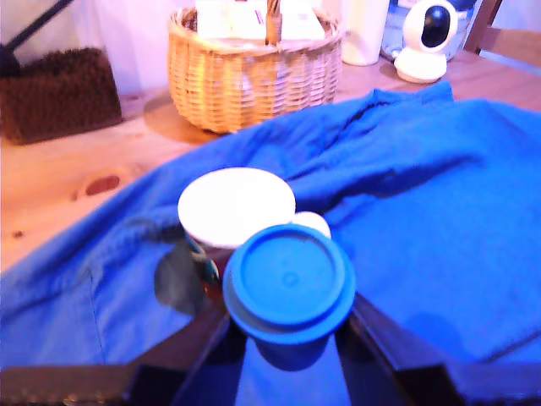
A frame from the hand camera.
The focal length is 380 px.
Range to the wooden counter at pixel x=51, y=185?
16 in.
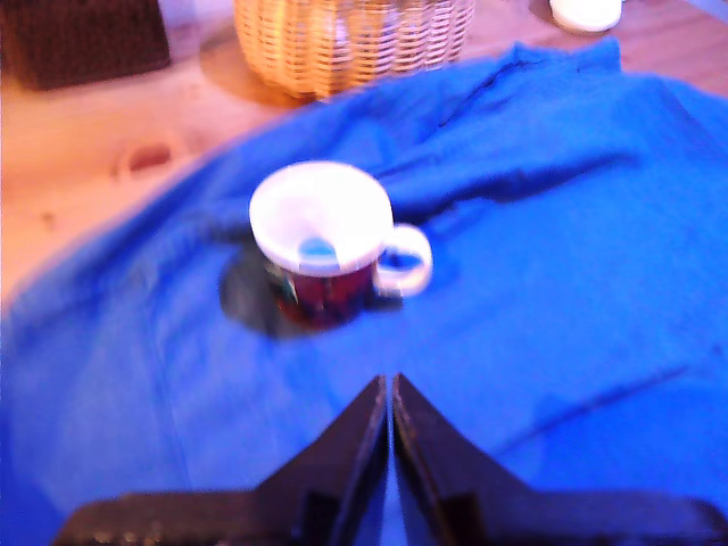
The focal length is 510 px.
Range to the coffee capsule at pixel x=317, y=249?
11 in.
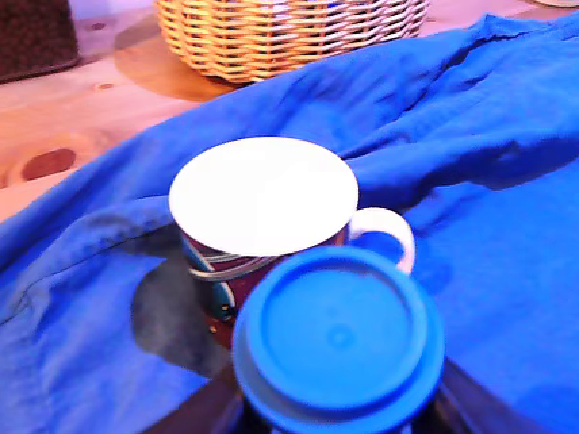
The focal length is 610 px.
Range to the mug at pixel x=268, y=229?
10 in.
